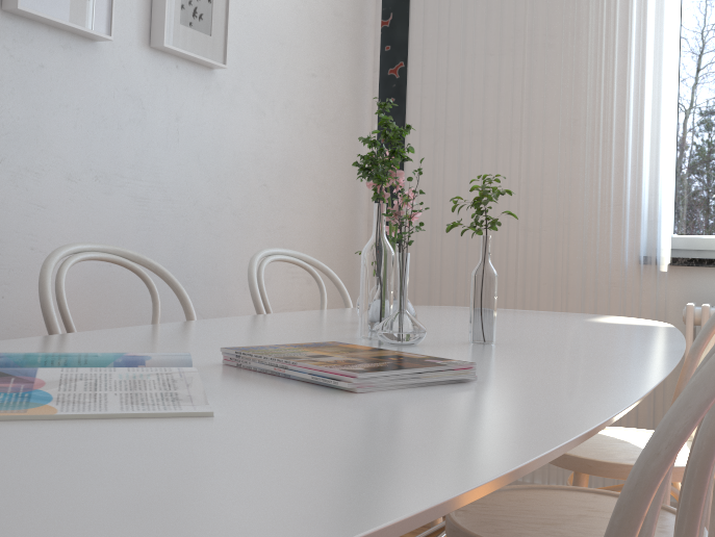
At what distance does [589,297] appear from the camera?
11.0ft

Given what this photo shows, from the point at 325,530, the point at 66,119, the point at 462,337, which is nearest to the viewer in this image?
the point at 325,530

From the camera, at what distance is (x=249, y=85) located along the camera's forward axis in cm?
291

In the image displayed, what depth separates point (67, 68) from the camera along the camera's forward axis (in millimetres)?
2173

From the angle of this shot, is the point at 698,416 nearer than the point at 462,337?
Yes

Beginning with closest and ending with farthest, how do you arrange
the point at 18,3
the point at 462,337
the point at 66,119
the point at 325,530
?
the point at 325,530, the point at 462,337, the point at 18,3, the point at 66,119

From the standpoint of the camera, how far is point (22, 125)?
6.75 feet

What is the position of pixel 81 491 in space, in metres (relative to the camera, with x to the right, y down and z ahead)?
(-0.17, 0.14, 0.58)

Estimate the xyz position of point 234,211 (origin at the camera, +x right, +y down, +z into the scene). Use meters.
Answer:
(-0.38, -0.18, 2.87)

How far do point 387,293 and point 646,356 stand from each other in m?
0.43

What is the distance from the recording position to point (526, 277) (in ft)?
11.3

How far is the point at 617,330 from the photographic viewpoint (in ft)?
6.42

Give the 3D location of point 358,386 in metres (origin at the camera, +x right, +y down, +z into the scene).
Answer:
(0.00, 0.13, 1.00)

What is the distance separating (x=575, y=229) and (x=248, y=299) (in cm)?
124

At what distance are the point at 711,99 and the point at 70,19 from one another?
244cm

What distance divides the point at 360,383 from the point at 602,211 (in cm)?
251

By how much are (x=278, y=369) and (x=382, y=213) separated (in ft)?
1.61

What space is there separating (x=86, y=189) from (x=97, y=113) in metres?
0.19

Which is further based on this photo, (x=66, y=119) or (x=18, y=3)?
(x=66, y=119)

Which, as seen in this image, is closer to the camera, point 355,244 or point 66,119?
point 66,119

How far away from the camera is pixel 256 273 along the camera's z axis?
229cm

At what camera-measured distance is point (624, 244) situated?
332 cm

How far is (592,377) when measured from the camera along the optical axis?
1193 mm
